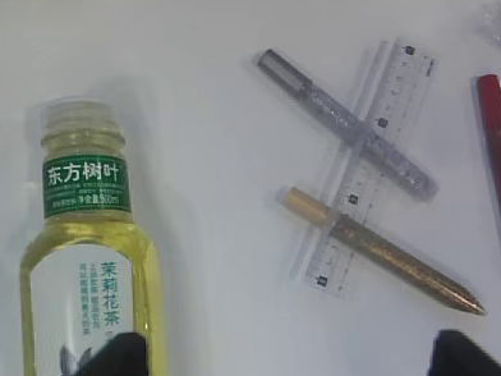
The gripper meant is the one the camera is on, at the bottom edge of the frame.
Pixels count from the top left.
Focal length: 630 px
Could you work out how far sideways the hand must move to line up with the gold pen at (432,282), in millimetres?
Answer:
right: 84 millimetres
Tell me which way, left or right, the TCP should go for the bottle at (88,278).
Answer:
left
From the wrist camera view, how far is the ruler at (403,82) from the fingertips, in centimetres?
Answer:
~28.6 centimetres
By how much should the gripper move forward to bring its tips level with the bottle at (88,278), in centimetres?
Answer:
~14.7 centimetres
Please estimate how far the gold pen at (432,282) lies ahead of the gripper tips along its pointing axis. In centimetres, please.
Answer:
~21.7 centimetres
